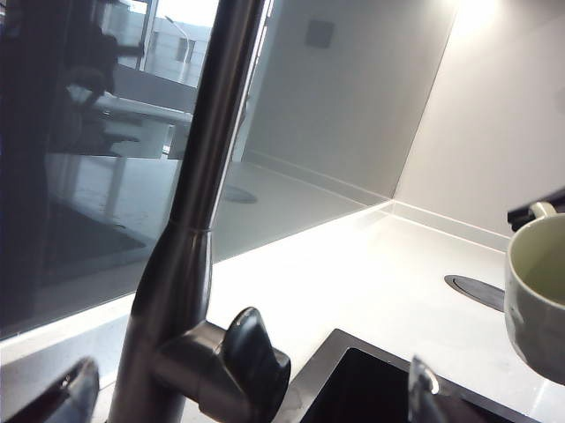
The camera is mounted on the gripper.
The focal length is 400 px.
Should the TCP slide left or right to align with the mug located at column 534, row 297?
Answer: I'm going with right.
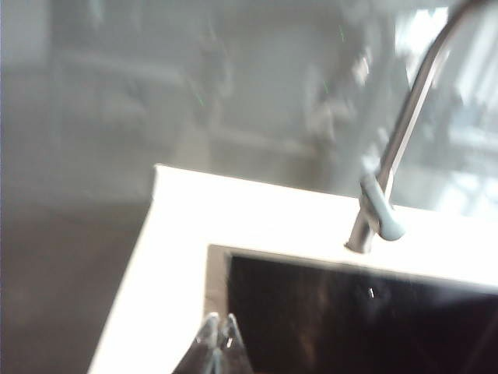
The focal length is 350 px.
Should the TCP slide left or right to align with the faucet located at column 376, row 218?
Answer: I'm going with right.
